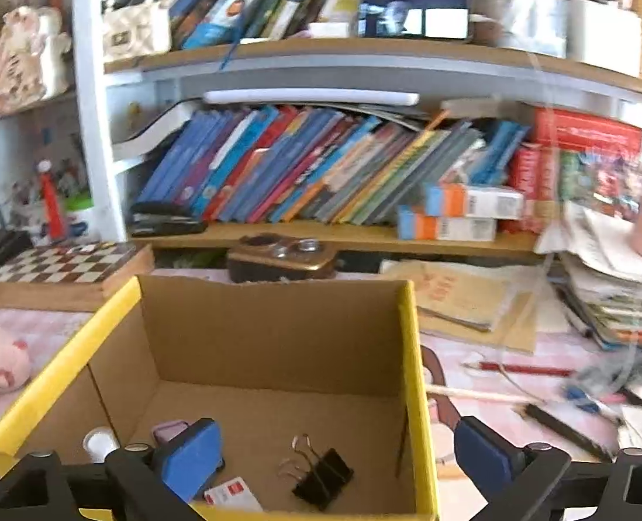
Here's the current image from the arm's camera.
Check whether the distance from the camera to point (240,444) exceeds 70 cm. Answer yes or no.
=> No.
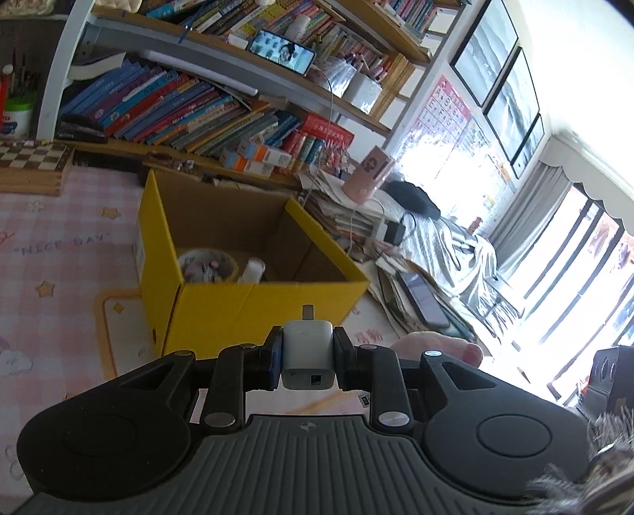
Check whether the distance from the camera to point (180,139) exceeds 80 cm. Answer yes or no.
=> No.
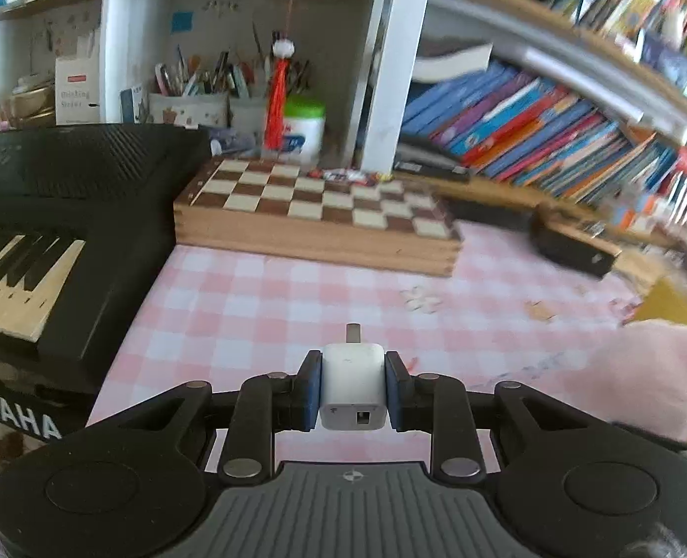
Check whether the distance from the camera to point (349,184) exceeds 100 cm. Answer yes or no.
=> No.
